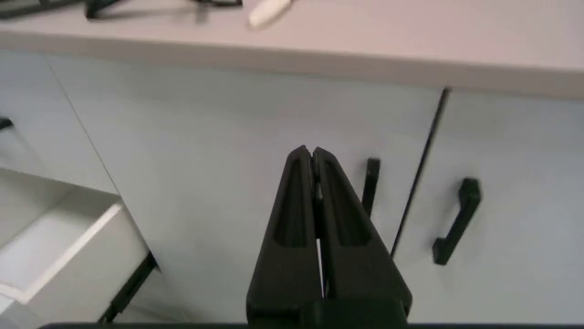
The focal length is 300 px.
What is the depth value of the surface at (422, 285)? ~15.0 inches
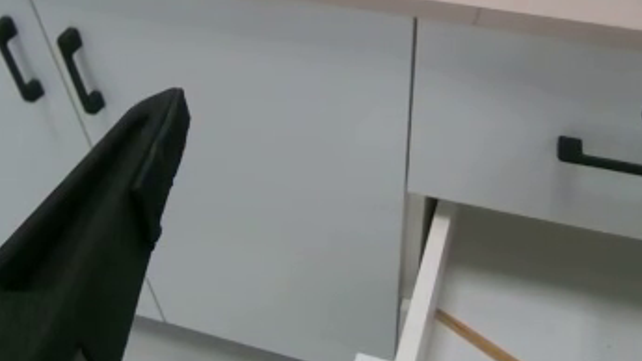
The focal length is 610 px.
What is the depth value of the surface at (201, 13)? ~22.0 inches
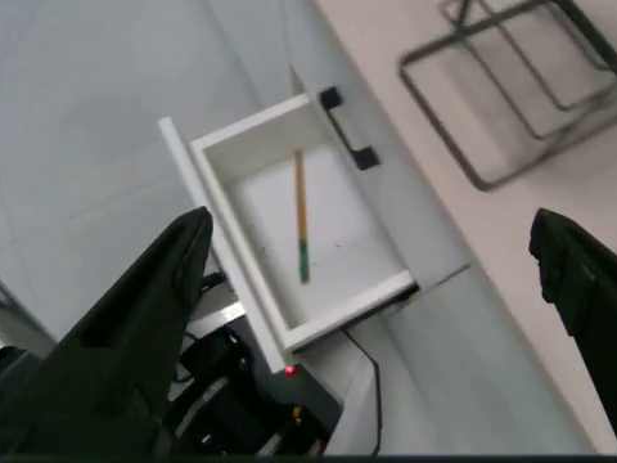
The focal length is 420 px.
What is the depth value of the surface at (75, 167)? ~47.3 inches
